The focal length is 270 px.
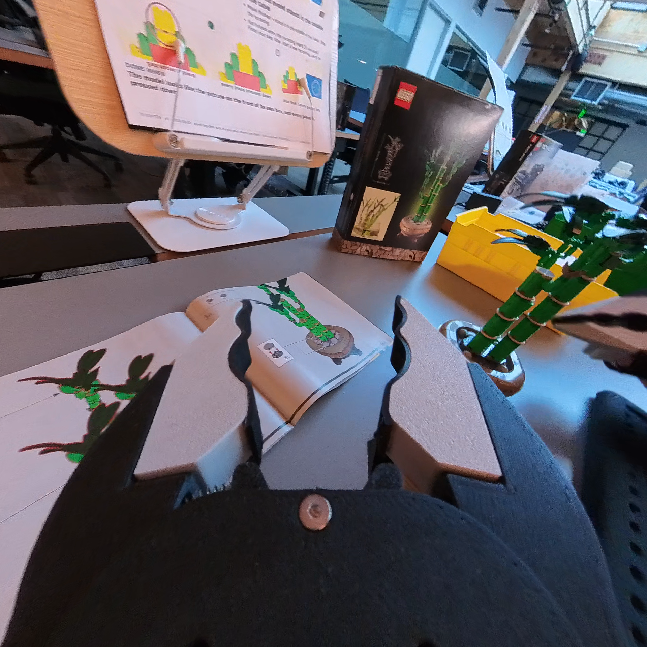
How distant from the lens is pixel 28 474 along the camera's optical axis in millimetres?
169

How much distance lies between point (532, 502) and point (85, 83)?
400 millimetres

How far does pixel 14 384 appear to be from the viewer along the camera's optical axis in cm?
20.4

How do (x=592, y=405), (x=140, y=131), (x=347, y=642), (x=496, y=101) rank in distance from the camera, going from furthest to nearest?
(x=496, y=101) > (x=592, y=405) > (x=140, y=131) > (x=347, y=642)

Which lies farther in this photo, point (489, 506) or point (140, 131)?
point (140, 131)

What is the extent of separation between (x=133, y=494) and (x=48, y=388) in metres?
0.229

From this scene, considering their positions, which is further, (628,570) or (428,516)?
(628,570)

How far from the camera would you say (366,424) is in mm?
257

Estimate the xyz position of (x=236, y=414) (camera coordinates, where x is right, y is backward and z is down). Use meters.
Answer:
(-0.023, -0.073, 0.025)

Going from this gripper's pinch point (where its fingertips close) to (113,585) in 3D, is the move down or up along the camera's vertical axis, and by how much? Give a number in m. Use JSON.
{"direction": "down", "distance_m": 0.055}

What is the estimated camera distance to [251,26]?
312 mm

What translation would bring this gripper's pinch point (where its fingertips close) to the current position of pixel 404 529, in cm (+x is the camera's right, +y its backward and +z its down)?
(1.5, 10.5, 5.0)

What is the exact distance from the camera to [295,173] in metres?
3.334

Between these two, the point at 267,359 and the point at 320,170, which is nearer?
the point at 267,359

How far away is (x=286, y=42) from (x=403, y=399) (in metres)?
0.467

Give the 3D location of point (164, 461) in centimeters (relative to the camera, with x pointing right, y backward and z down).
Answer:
(-3.7, -6.3, 3.2)

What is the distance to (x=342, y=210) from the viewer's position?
0.498 m

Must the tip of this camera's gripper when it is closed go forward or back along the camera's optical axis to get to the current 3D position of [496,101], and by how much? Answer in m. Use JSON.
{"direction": "forward", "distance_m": 0.921}

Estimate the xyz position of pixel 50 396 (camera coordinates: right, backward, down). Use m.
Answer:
(-0.206, -0.204, 0.055)

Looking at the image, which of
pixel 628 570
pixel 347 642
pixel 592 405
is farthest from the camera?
pixel 592 405

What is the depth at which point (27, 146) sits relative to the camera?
1816 millimetres

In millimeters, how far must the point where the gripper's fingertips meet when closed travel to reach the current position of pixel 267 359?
130

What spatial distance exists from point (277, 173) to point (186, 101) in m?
3.235

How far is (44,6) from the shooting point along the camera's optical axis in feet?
0.700

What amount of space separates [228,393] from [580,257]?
0.258 m

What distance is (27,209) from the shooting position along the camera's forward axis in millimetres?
363

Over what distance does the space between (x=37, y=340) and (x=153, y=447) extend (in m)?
0.265
